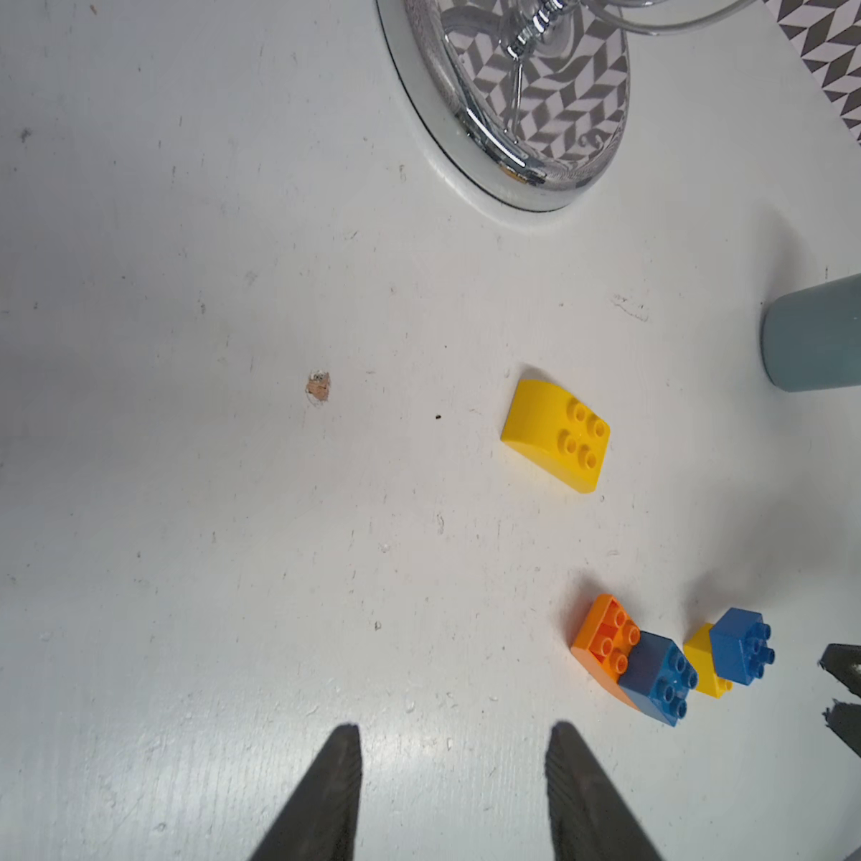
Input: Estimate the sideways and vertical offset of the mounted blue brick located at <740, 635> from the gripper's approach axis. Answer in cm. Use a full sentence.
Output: The sideways and vertical offset from the gripper's axis to the mounted blue brick located at <740, 635> is 20 cm right and 14 cm down.
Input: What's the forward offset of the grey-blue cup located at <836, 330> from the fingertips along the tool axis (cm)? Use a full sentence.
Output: To be level with the grey-blue cup located at <836, 330>, the gripper must still advance 29 cm.
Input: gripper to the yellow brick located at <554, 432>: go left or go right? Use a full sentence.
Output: In this image, the yellow brick located at <554, 432> sits on the gripper's right.
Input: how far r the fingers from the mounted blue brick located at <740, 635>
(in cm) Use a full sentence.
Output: Right now, the mounted blue brick located at <740, 635> is 30 cm from the gripper tips.
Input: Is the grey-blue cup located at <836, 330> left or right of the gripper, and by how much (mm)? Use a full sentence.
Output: Taken left-right from the claw, the grey-blue cup located at <836, 330> is located 299 mm right.
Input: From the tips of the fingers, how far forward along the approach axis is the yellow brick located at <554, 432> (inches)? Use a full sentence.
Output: The forward distance from the fingertips along the tool axis to the yellow brick located at <554, 432> is 6 in.
